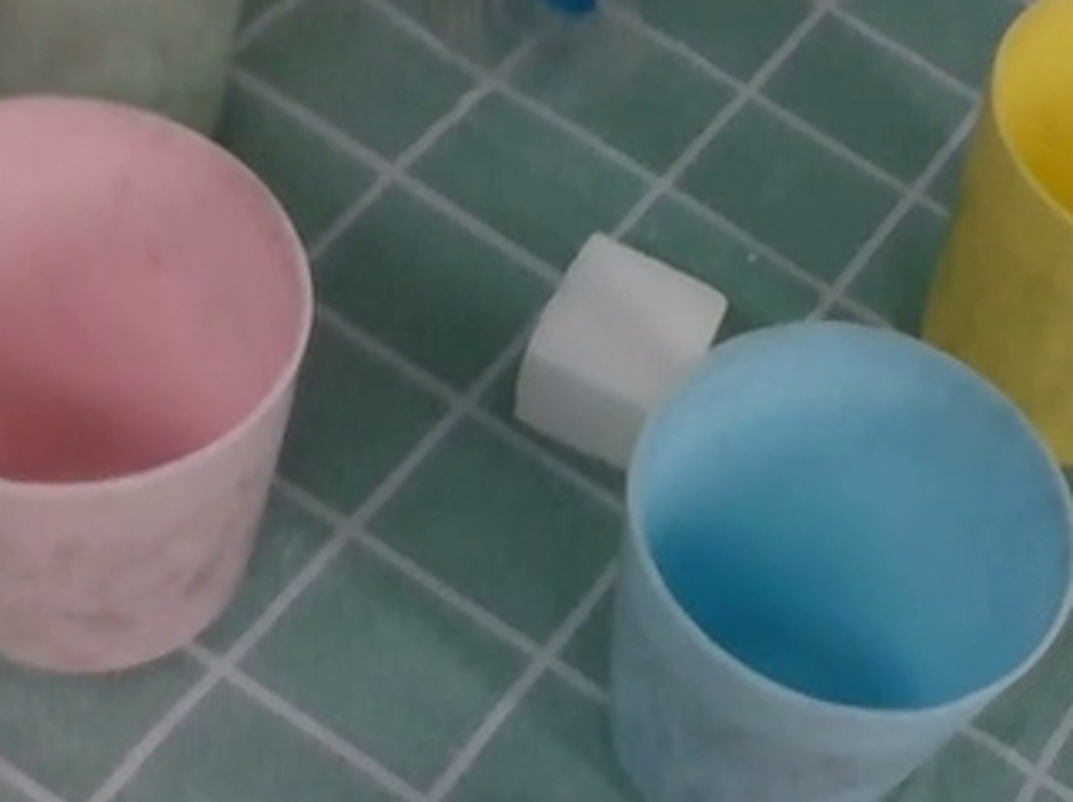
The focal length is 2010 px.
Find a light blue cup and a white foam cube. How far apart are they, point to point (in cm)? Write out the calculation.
Light blue cup: at (854, 529), depth ≈ 40.9 cm
White foam cube: at (630, 322), depth ≈ 43.6 cm
Difference in the image plane ≈ 6.5 cm
Depth difference = 43.6 - 40.9 = 2.7 cm
Total distance = sqrt(difference in the image plane^2 + depth difference^2) = sqrt(6.5^2 + 2.7^2) = 7.0 cm
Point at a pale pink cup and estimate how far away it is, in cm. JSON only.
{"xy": [58, 295], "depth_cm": 37.6}
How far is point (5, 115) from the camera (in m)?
0.34
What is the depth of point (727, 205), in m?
0.51
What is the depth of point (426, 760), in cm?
41.5
